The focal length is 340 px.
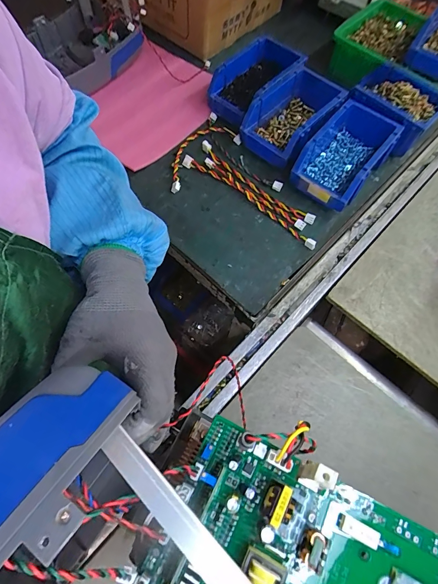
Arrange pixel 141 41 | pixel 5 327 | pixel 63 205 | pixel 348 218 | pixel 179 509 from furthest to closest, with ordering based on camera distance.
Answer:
pixel 141 41 → pixel 348 218 → pixel 63 205 → pixel 5 327 → pixel 179 509

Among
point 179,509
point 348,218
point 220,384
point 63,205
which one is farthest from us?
point 348,218

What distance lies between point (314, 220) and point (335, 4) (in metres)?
0.71

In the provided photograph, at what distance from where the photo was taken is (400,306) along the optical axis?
1.673 feet

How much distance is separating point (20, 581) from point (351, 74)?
3.325 feet

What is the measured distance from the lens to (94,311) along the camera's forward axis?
25.6 cm

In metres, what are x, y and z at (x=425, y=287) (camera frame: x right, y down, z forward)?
(0.318, -0.008, 0.524)

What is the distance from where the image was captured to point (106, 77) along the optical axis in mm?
593

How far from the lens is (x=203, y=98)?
0.63m

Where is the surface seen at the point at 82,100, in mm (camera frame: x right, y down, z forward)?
(-127, -178, 315)

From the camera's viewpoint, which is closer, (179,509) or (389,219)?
(179,509)

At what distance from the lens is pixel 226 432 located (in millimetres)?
256

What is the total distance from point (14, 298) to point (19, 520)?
0.12 metres

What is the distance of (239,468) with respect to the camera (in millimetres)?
245

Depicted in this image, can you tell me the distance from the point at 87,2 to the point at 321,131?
1.673 ft

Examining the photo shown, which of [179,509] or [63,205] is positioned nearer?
[179,509]

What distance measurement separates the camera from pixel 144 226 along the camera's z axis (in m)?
0.30

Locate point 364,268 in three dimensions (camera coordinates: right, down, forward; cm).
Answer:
(23.4, -3.7, 54.4)

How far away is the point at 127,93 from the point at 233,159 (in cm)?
26.1

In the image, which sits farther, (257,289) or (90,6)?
(90,6)

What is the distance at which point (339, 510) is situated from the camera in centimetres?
22.8

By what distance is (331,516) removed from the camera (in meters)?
0.23

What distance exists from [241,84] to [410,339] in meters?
0.52
